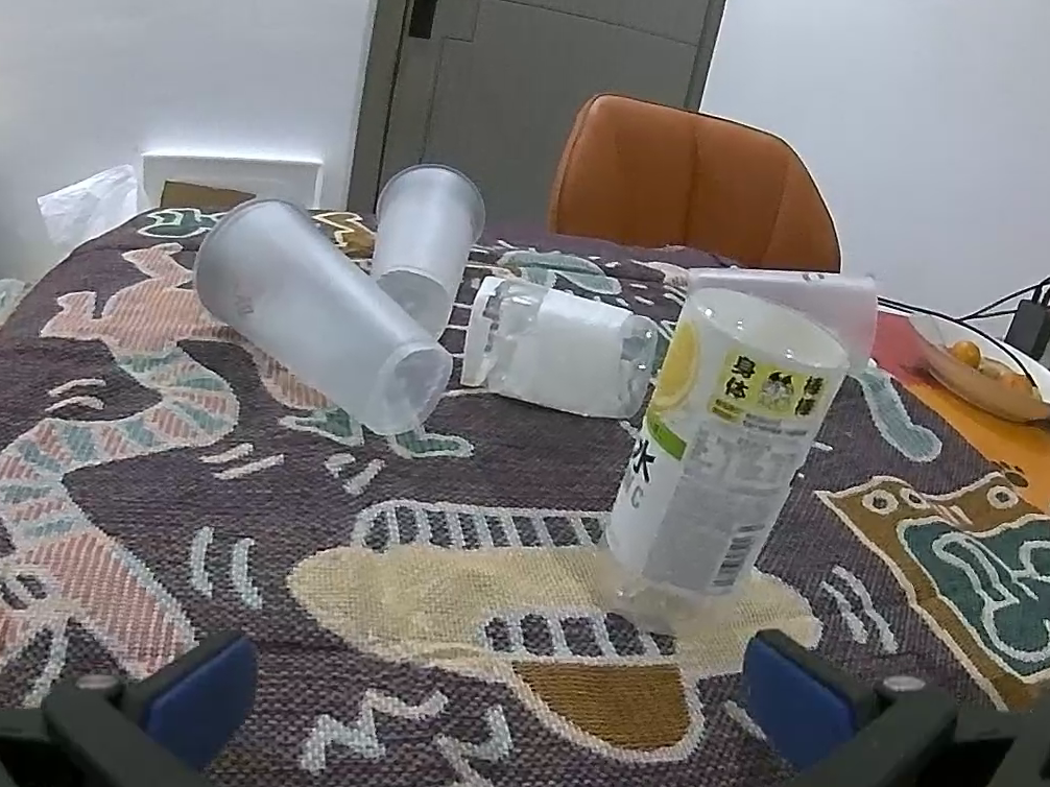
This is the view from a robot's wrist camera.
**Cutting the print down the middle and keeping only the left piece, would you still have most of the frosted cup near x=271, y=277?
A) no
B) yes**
B

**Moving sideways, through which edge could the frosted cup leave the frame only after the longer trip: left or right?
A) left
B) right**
B

